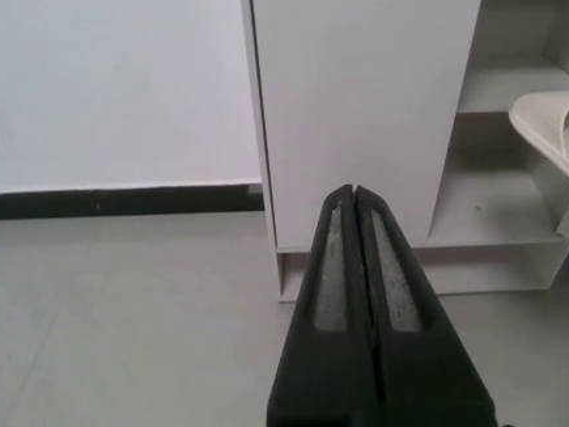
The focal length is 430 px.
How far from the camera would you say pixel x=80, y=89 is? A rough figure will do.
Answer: 77 cm
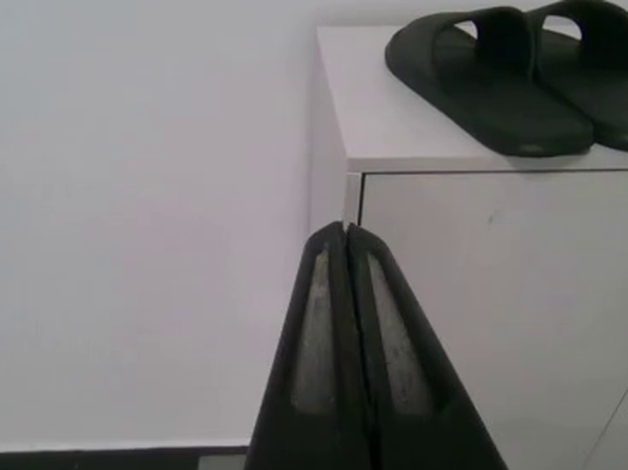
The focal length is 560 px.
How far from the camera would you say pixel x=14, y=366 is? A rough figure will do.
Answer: 75 cm
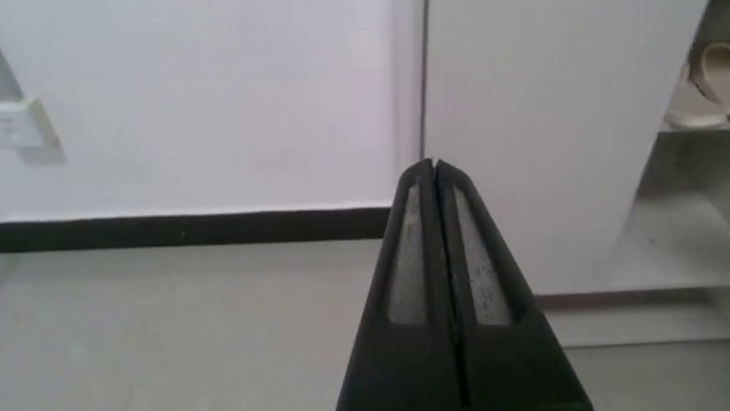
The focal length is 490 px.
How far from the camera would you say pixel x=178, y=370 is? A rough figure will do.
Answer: 70 cm
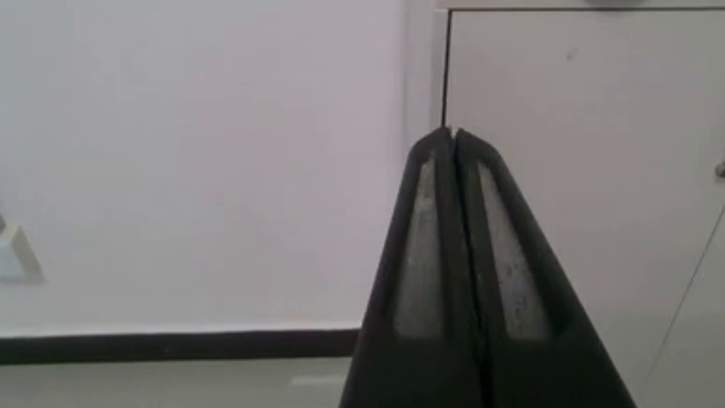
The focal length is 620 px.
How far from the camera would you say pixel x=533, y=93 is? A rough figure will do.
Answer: 41 cm
